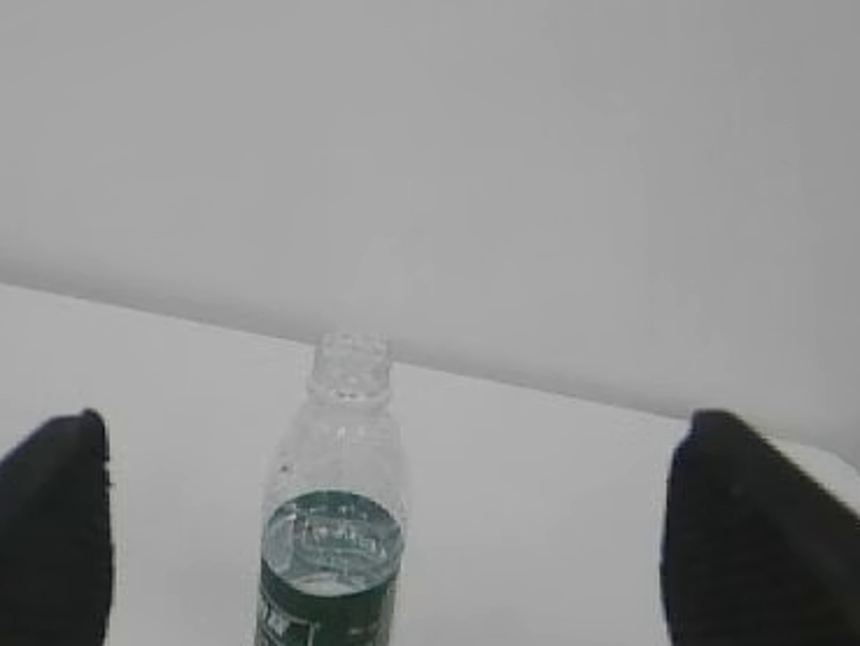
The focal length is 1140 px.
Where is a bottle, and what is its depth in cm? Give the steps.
Pixel: (334, 516)
Edges: (263, 528), (405, 537)
Span in pixels = √((405 - 263)² + (537 - 528)²) = 142 px
Actual span ≈ 5.2 cm
Distance = focal length × actual span / span in pixels = 1140 × 5.2 / 142 = 41.7 cm
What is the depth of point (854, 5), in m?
0.579
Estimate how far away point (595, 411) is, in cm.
69.2
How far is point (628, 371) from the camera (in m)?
0.719
